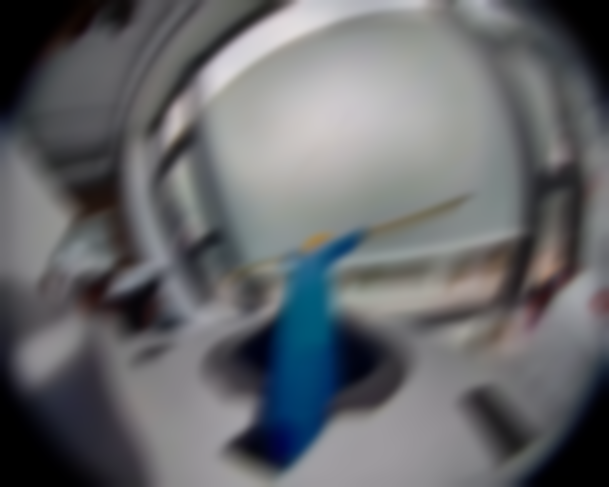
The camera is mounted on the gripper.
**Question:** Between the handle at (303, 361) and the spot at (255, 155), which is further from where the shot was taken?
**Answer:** the spot at (255, 155)

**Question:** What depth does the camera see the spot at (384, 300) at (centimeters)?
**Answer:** 78.6 cm

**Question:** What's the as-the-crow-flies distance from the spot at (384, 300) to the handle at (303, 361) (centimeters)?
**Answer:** 91.6 cm

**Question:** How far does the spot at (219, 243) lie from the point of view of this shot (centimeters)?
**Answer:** 80.9 cm

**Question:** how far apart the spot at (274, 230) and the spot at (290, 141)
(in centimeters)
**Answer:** 46.2 cm

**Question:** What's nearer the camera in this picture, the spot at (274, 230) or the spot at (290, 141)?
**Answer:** the spot at (290, 141)

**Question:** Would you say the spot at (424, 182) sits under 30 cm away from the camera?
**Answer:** no

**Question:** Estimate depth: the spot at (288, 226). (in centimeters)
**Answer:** 73.2 cm

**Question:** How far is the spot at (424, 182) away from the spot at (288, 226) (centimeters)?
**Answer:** 64.7 cm

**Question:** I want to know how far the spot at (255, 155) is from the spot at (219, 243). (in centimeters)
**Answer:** 55.6 cm

